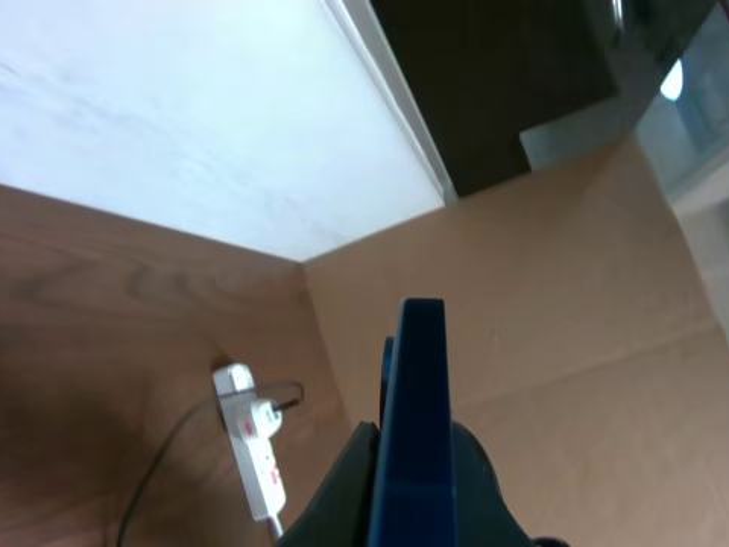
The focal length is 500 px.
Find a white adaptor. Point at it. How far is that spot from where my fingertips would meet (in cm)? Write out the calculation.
Where the fingertips would meet: at (409, 449), depth ≈ 9.5 cm
White adaptor: at (252, 417), depth ≈ 63.3 cm
Forward = object depth - fingertip depth = 63.3 - 9.5 = 53.8 cm
Right of the fingertips ≈ -20.7 cm
Down from the fingertips ≈ 15.0 cm
Total distance = √(forward² + right² + down²) = √(53.8² + (-20.7)² + 15.0²) = 59.6 cm
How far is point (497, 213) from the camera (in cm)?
102.6
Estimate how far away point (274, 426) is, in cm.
67.0
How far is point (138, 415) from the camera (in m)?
0.52
